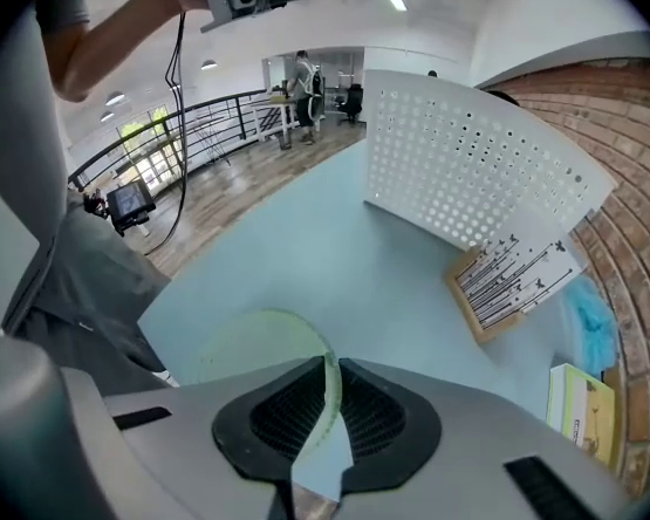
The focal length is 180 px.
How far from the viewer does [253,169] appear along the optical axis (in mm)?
2248

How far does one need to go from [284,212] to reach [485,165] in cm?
33.2

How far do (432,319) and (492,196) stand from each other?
0.20 metres

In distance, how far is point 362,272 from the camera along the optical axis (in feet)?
0.83

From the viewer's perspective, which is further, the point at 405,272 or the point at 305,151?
the point at 305,151

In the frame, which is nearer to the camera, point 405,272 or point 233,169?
point 405,272

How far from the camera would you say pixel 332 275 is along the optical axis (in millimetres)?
251

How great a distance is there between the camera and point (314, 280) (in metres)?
0.25

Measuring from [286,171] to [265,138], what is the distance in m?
1.66

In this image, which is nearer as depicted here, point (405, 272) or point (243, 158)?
point (405, 272)

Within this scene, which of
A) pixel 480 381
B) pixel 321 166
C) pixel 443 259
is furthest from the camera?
pixel 321 166

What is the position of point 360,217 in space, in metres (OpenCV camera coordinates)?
(0.065, -0.080, 0.322)

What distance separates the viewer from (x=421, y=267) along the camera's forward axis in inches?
10.15

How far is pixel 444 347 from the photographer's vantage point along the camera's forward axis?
0.613 feet

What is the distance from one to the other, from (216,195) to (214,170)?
84.9 cm

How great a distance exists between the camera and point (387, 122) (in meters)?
0.22

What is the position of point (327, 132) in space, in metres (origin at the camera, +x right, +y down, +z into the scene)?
(0.028, -2.787, 3.466)

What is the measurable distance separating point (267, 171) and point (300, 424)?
2.56m

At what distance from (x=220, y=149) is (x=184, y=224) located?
6.023 feet

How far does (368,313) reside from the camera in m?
0.22

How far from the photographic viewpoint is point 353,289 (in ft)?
0.78

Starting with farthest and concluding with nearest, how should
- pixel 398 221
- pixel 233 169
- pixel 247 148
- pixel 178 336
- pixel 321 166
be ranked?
pixel 247 148 > pixel 233 169 > pixel 321 166 > pixel 398 221 > pixel 178 336

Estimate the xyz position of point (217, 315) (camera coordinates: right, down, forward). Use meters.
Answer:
(-0.148, 0.074, 0.216)
